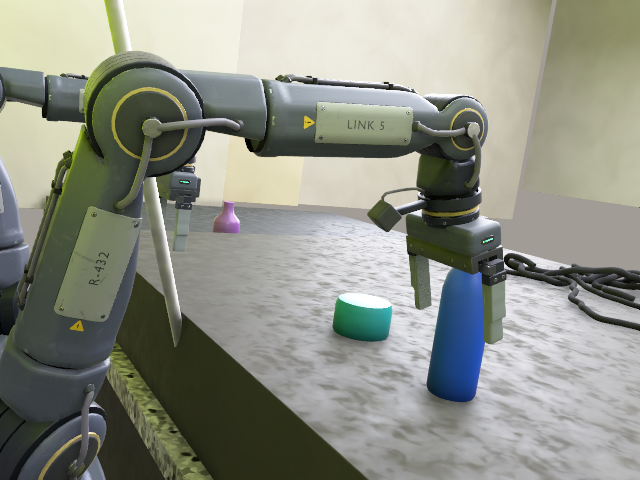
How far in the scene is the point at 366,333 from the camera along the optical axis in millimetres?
993

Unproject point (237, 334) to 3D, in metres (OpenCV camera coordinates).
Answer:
(-0.136, 0.156, 0.945)

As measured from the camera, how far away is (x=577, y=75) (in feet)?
16.09

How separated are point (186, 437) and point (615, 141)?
4.60 m

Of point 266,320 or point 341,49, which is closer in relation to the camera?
point 266,320

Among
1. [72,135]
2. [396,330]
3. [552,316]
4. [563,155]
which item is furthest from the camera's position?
[563,155]

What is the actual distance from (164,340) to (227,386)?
29.6 cm

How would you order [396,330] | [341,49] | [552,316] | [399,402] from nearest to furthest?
[399,402] < [396,330] < [552,316] < [341,49]

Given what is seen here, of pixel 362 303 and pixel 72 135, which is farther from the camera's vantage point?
pixel 72 135

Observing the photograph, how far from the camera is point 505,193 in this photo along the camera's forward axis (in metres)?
4.75

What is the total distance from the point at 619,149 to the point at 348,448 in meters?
4.70

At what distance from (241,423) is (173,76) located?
1.728ft

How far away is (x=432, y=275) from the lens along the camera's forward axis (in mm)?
1692

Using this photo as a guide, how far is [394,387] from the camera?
0.81 meters

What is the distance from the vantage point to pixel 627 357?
1.11 metres

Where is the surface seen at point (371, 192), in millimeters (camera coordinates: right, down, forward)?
(359, -331, 3997)

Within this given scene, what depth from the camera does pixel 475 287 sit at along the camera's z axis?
765 millimetres

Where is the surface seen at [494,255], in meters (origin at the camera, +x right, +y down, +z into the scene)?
(0.190, 0.017, 0.623)

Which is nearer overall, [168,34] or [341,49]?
[168,34]

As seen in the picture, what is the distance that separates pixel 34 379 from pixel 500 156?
14.865 ft

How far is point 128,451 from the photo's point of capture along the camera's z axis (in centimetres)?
128.5

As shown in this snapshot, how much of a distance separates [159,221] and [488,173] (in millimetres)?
4058

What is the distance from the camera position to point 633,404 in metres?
0.87
